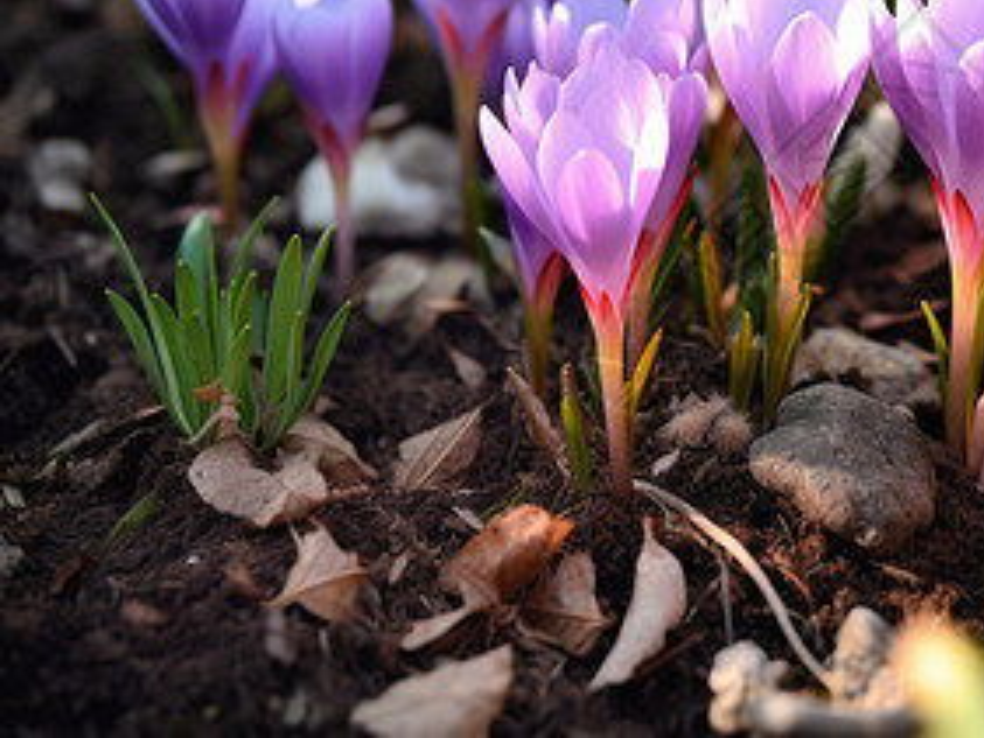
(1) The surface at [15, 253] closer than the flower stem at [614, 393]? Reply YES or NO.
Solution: NO
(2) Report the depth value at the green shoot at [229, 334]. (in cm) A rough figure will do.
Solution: Close to 64 cm.
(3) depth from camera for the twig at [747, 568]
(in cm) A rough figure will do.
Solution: Close to 62 cm.
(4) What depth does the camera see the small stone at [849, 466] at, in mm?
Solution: The camera is 635 mm from the small stone at [849, 466].
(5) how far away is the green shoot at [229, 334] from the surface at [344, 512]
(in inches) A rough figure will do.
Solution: Estimated: 2 in.
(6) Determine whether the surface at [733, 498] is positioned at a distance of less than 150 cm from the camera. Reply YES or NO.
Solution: YES
